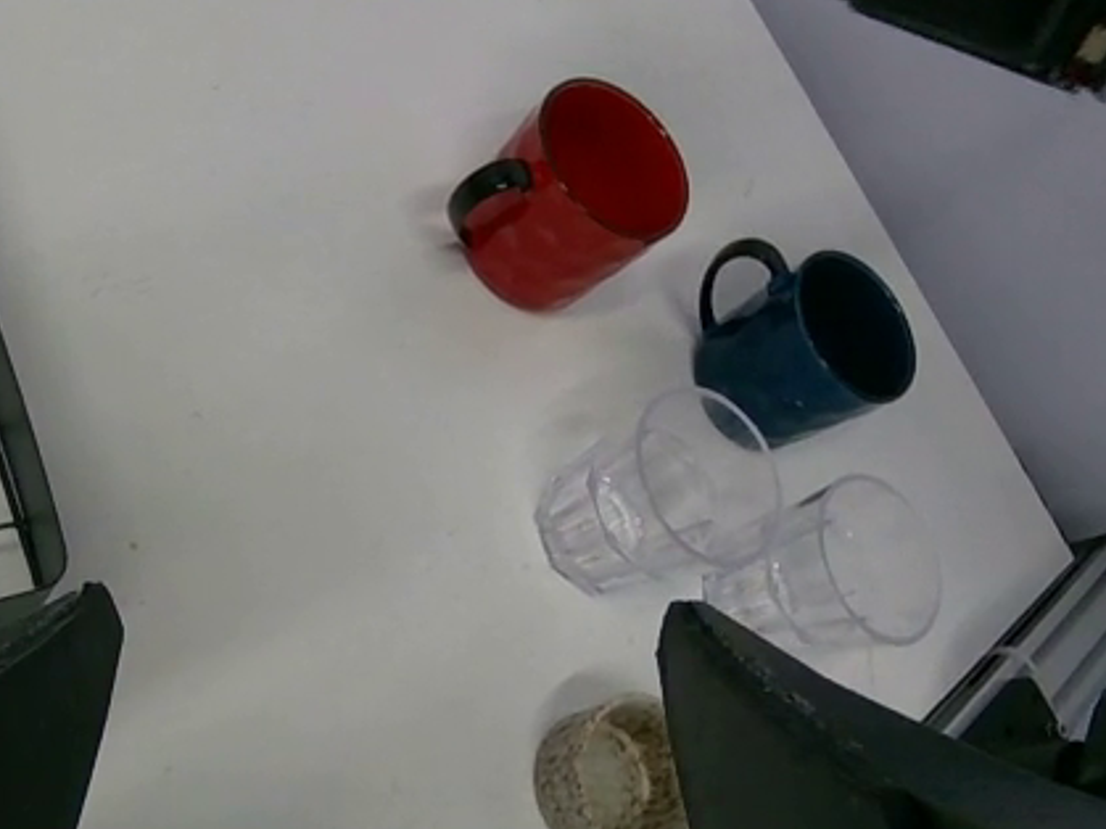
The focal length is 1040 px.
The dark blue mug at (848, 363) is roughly 11 cm across.
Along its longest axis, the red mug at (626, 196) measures 12 cm.
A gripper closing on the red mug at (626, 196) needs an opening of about 8 cm.
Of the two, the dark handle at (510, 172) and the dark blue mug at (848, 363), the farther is the dark blue mug.
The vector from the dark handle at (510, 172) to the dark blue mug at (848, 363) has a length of 24 cm.
